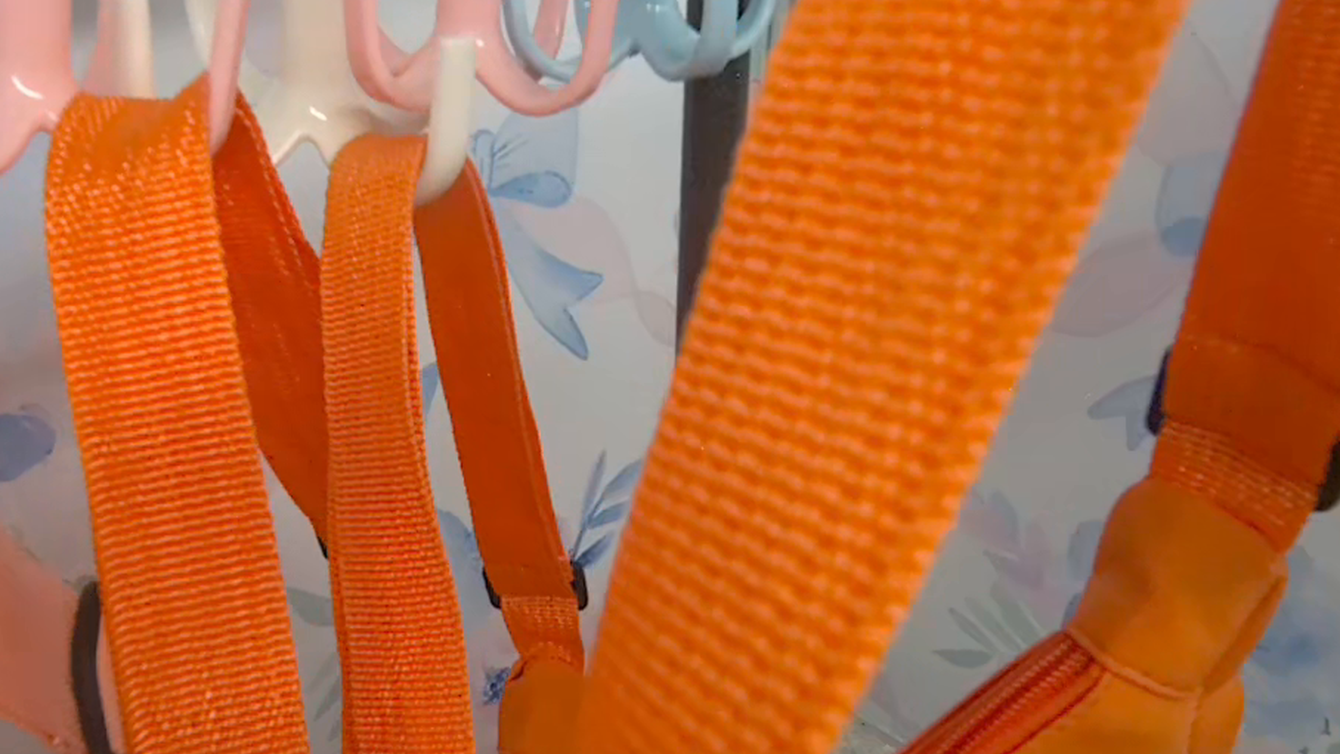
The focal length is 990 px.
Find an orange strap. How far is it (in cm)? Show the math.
Location: (192, 598)
Opposite edges: (121, 707), (298, 681)
Apparent size = √((298 - 121)² + (707 - 681)²) = 179 px
True size ≈ 2.4 cm
Distance = focal length · true size / apparent size = 990 · 2.4 / 179 = 13.3 cm
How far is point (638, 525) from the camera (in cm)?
7.1
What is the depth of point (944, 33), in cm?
5.9
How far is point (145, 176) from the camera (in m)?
0.142
